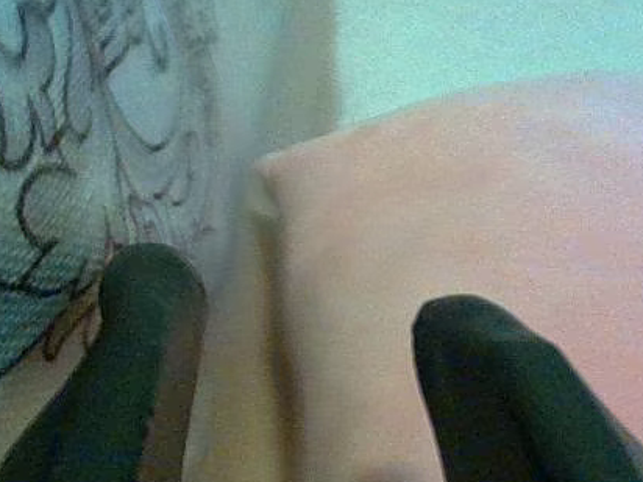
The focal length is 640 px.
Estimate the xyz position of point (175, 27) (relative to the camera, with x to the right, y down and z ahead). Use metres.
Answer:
(-0.040, -0.059, 0.174)

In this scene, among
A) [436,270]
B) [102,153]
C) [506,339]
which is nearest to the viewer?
[506,339]

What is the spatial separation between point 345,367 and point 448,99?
0.509ft

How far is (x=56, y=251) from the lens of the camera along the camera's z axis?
9.1 centimetres

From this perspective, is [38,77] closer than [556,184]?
Yes

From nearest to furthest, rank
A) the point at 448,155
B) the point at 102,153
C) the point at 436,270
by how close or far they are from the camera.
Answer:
the point at 102,153
the point at 436,270
the point at 448,155

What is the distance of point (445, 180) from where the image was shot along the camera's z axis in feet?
0.780

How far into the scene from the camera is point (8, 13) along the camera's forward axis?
0.267ft

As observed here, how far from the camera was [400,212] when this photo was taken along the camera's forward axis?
0.771 ft

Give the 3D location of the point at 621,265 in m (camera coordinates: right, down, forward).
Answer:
(0.080, 0.007, 0.178)

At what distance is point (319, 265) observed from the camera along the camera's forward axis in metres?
0.242

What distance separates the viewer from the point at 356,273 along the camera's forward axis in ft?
0.721

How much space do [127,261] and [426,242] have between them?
128 mm

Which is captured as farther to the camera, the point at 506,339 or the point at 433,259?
the point at 433,259

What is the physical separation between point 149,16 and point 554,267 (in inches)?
4.94

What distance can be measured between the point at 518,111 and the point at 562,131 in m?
0.027

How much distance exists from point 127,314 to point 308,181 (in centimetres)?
22.3

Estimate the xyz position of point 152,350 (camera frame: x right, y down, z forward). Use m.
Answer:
(-0.022, 0.014, 0.080)

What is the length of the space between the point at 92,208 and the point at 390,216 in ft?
0.485

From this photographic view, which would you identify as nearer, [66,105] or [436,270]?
[66,105]

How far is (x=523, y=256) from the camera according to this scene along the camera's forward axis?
18.9 centimetres

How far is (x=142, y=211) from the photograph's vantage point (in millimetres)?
131

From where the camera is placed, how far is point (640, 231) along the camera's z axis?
0.616 ft
